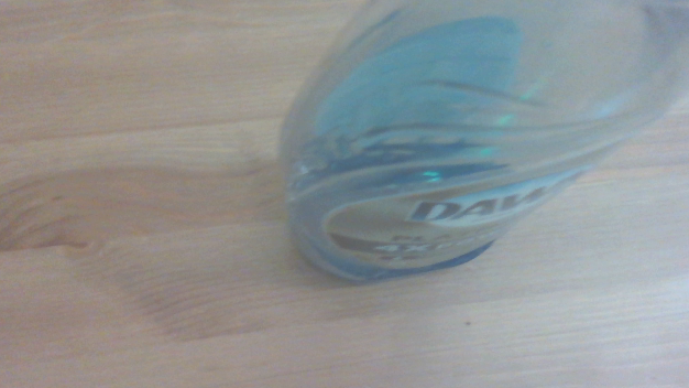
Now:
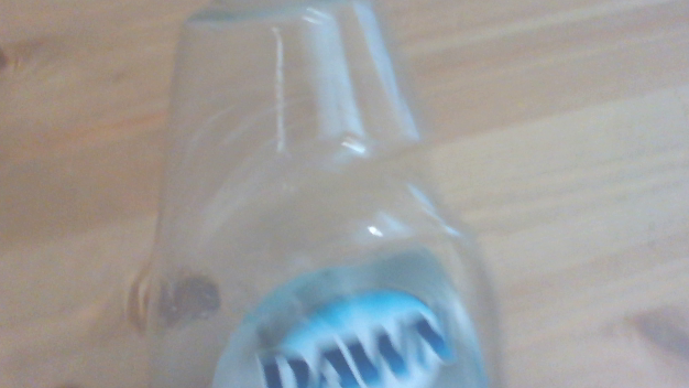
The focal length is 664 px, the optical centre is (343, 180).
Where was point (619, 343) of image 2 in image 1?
[616, 6]
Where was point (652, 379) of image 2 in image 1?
[639, 37]
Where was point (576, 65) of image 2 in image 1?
out of view
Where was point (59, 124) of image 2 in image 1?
out of view
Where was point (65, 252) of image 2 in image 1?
out of view
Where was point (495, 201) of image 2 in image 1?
out of view
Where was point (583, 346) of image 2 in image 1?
[584, 4]
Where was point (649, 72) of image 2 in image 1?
out of view
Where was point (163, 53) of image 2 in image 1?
out of view
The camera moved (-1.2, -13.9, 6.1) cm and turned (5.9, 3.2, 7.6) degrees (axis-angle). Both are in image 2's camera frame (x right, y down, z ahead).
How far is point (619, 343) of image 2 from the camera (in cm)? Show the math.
Same point in image 1: (616, 6)
Lens distortion: small
Without the rotation = (616, 6) rotated by (-5.9, -3.2, -7.6) degrees = (548, 50)
Disparity in y = 50 - 343 = -293 px
Pixels from centre = 50 - 180 = -130 px
Depth = (focal length * move down - pixels from centre * move ahead) / disparity = (664 * (-13.9) - (-130) * 6.1) / (-293) = (-9229.6 - (-793)) / (-293) = -8436.6 / (-293) = 28.8 cm
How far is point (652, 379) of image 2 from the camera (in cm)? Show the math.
Same point in image 1: (639, 37)
Lens distortion: small
Without the rotation = (639, 37) rotated by (-5.9, -3.2, -7.6) degrees = (575, 76)
Disparity in y = 76 - 379 = -303 px
Pixels from centre = 76 - 180 = -104 px
Depth = (focal length * move down - pixels from centre * move ahead) / disparity = (664 * (-13.9) - (-104) * 6.1) / (-303) = (-9229.6 - (-634.4)) / (-303) = -8595.2 / (-303) = 28.4 cm
